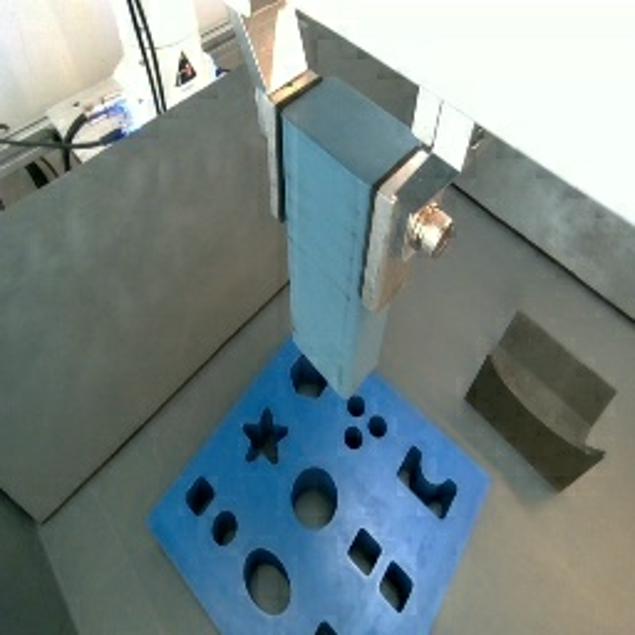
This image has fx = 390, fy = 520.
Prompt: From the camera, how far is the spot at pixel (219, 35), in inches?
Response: 33.2

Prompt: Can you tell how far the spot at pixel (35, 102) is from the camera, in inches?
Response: 30.4

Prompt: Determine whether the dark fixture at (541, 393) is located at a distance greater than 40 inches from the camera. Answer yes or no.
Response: no

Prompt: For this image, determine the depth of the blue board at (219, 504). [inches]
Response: 13.7

